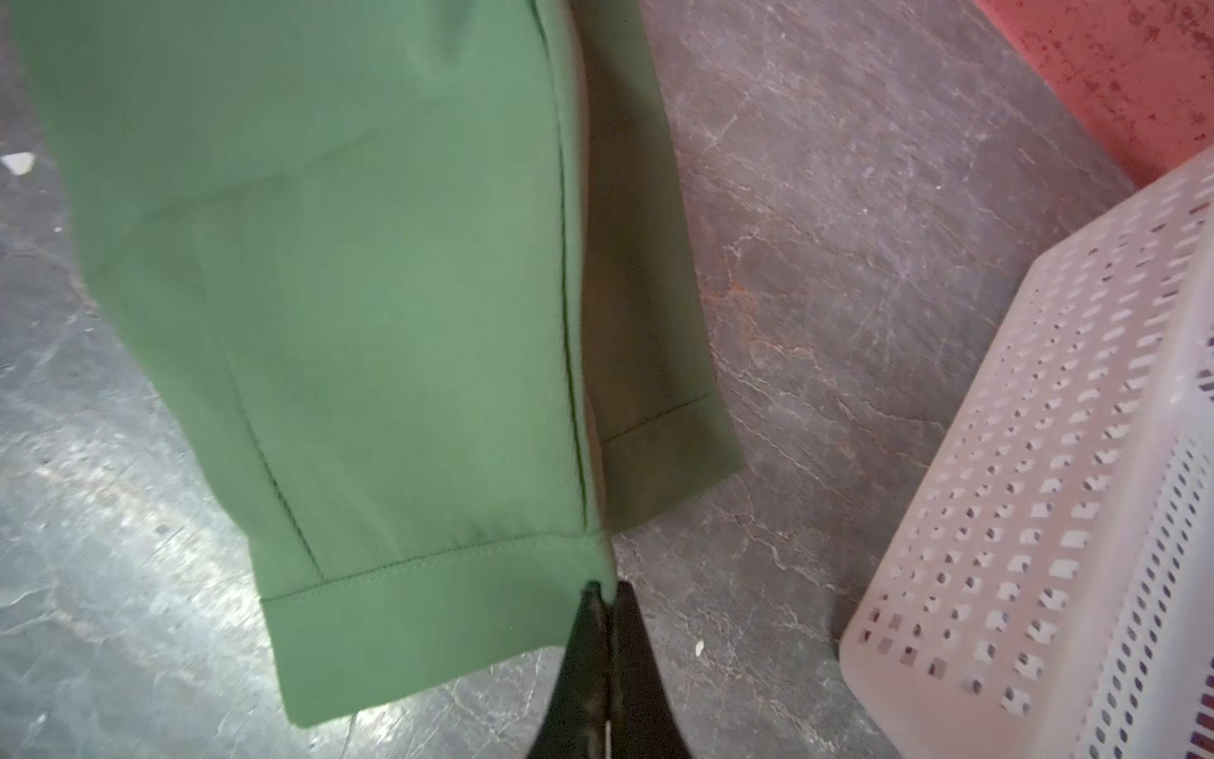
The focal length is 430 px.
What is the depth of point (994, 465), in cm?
18.7
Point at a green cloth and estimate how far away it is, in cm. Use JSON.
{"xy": [373, 191], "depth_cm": 14.3}
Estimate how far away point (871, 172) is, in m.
0.26
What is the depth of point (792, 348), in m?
0.23
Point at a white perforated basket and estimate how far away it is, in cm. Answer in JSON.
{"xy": [1030, 634], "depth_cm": 13.2}
